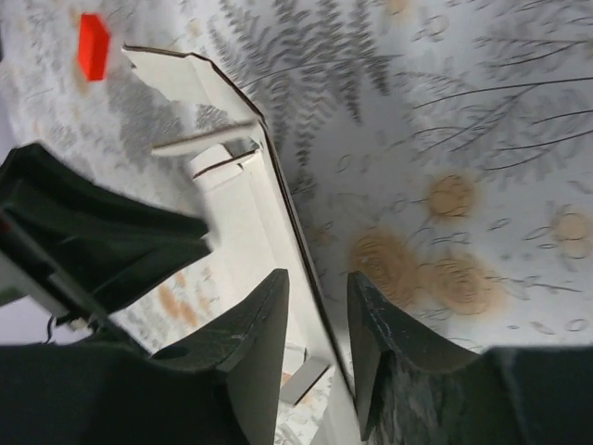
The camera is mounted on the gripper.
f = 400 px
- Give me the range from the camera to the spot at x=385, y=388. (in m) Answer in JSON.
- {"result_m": 0.061}
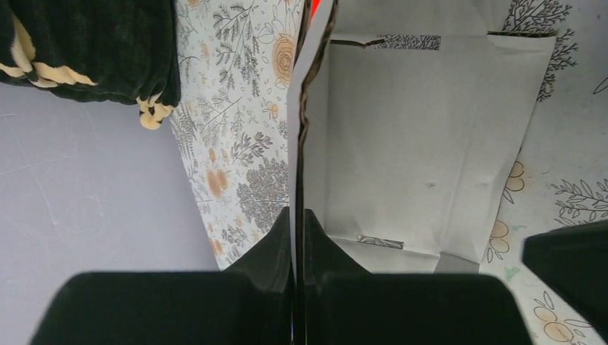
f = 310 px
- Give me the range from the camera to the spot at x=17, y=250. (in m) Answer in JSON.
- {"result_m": 0.467}
